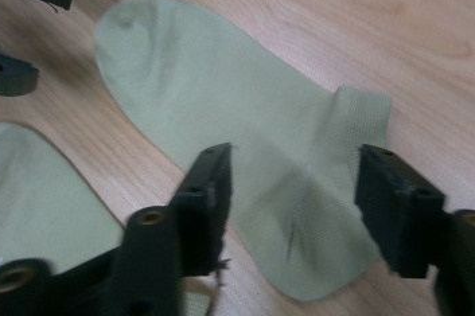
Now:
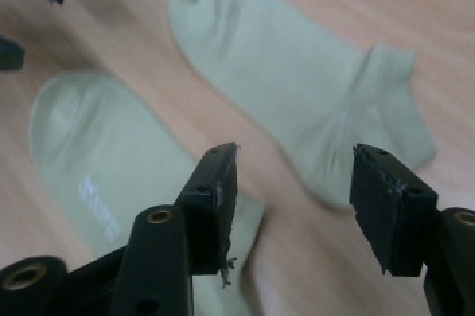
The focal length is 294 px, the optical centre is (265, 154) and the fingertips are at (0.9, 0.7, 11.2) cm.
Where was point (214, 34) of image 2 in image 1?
[149, 69]
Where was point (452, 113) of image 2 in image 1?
[439, 166]
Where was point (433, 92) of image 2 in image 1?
[417, 136]
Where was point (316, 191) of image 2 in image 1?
[272, 279]
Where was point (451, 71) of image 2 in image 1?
[437, 111]
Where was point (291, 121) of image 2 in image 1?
[242, 183]
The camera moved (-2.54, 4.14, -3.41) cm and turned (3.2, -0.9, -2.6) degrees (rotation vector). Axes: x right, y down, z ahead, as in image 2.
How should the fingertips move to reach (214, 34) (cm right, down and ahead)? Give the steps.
In image 1: (149, 69)
Lens distortion: small
Without the rotation = (149, 69) rotated by (-3.2, 0.9, 2.6) degrees = (159, 82)
Shift in x = 159 - 214 = -55 px
Pixels from centre = 159 - 265 = -106 px
Depth = (focal length * move right - pixels from centre * move ahead) / shift = (294 * (-2.54) - (-106) * (-3.41)) / (-55) = (-746.76 - 361.46) / (-55) = -1108.22 / (-55) = 20.1 cm
Right of the camera = (x - centre x) * depth / focal length = (214 - 265) * 20.1 / 294 = -3.5 cm
Down from the camera = (y - centre y) * depth / focal length = (34 - 154) * 20.1 / 294 = -8.2 cm
From the fingertips = (right, down, depth) - fingertips = (-3.5, -8.2, 20.1) - (0.9, 0.7, 11.2) = (-4.4, -8.9, 8.9) cm
Would closing now pinch that exact spot? no
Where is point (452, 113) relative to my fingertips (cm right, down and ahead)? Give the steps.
In image 1: (439, 166)
Lens distortion: small
Without the rotation = (439, 166) rotated by (-3.2, 0.9, 2.6) degrees = (445, 191)
Shift in y = 191 - 113 = 78 px
Pixels from centre = 191 - 154 = 37 px
Depth = (focal length * move down - pixels from centre * move ahead) / shift = (294 * 4.14 - 37 * (-3.41)) / 78 = (1217.16 - (-126.17)) / 78 = 1343.33 / 78 = 17.2 cm
Right of the camera = (x - centre x) * depth / focal length = (452 - 265) * 17.2 / 294 = 10.9 cm
Down from the camera = (y - centre y) * depth / focal length = (113 - 154) * 17.2 / 294 = -2.4 cm
From the fingertips = (right, down, depth) - fingertips = (10.9, -2.4, 17.2) - (0.9, 0.7, 11.2) = (10.0, -3.1, 6.0) cm
Would closing now pinch that exact spot? no
